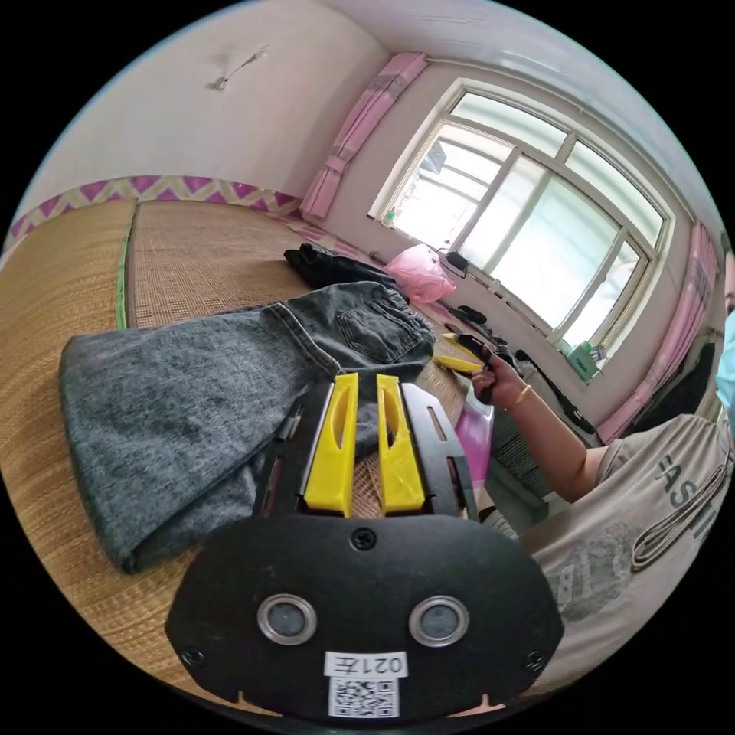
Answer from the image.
Let me know the depth of the surface at (530, 289). Give it in feet. Answer in JSON.
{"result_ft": 6}

Report the depth value at the surface at (335, 347). Give it in feet. Answer in JSON.
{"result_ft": 2}

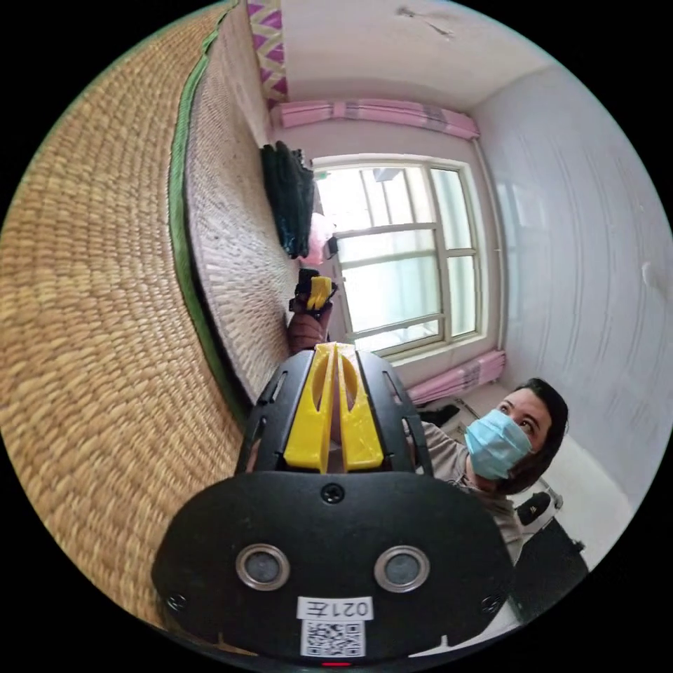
Let me know the depth of the surface at (479, 350). Give it in feet. Answer in JSON.
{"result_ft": 10}

Report the depth value at the surface at (387, 310). Give it in feet. Answer in JSON.
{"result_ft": 10}

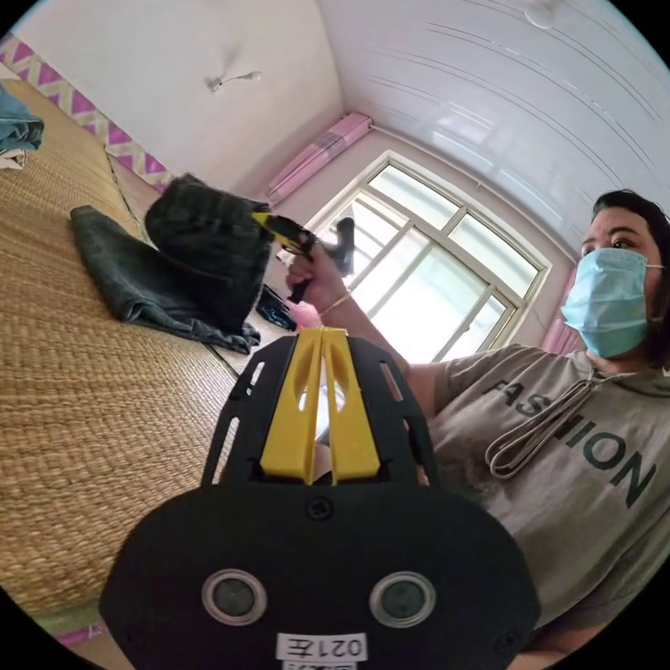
Let me know the depth of the surface at (413, 346). Give it in feet. Answer in JSON.
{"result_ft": 10}

Report the depth value at the surface at (367, 139). Give it in feet. Answer in JSON.
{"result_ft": 10}

